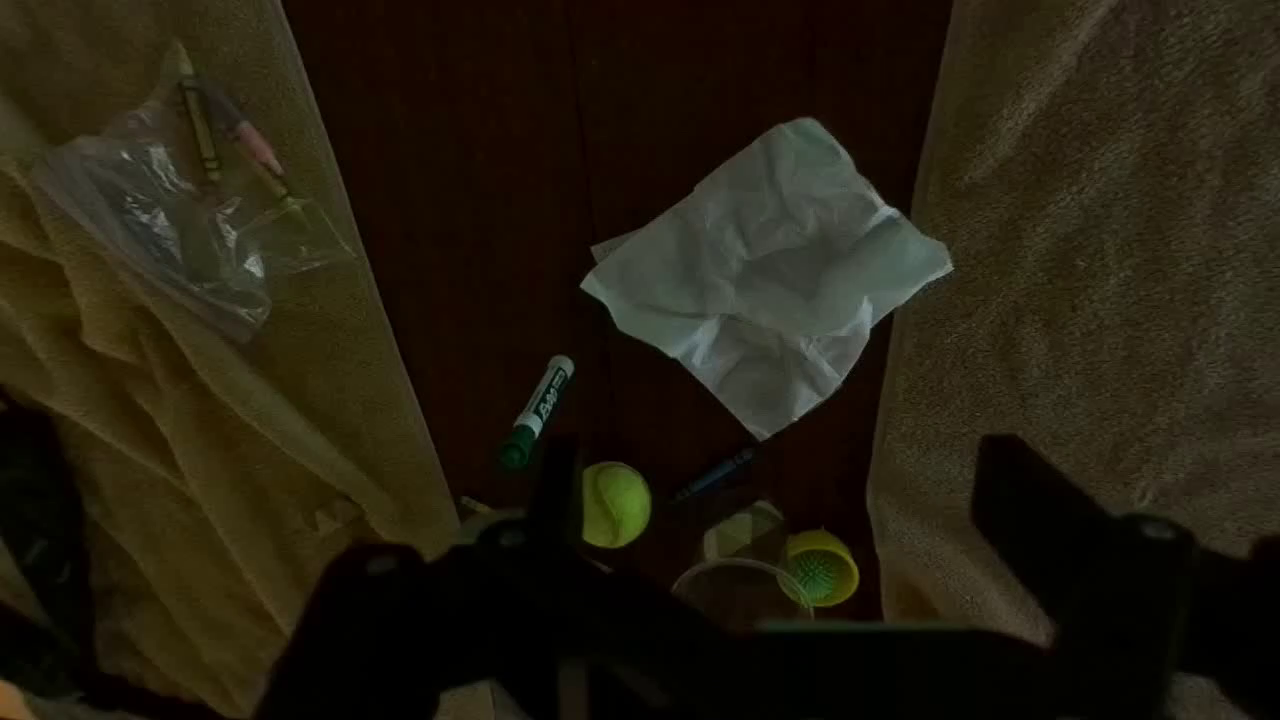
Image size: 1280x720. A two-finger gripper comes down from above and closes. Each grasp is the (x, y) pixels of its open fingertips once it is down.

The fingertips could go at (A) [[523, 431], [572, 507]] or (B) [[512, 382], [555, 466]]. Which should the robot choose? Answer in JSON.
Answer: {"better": "B", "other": "finger_hits_object"}

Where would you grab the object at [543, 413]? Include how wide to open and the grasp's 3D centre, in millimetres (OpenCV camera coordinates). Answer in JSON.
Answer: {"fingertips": [[507, 407], [559, 434]], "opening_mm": 41, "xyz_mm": [-77, 40, 517]}

